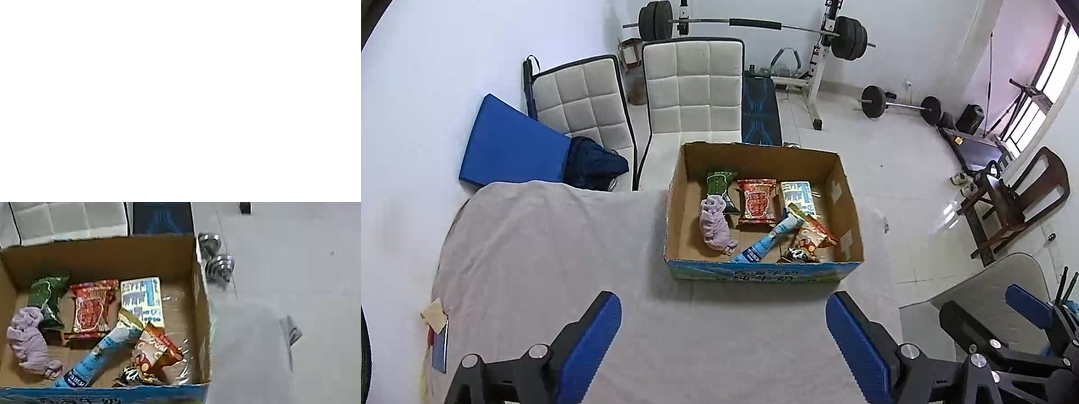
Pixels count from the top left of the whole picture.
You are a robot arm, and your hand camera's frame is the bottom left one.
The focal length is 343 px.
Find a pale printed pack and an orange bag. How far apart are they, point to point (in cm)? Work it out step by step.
Pale printed pack: at (143, 298), depth ≈ 51.7 cm
Orange bag: at (154, 350), depth ≈ 46.9 cm
Offset in the image plane ≈ 7.8 cm
Depth offset = 51.7 - 46.9 = 4.8 cm
Straight-line distance = √(offset in the image plane² + depth offset²) = √(7.8² + 4.8²) = 9.2 cm
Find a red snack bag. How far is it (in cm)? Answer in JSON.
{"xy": [91, 307], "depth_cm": 54.4}
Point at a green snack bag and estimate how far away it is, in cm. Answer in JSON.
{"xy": [46, 297], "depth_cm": 54.0}
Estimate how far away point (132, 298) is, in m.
0.52
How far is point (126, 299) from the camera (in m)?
0.52
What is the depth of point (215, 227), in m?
1.78
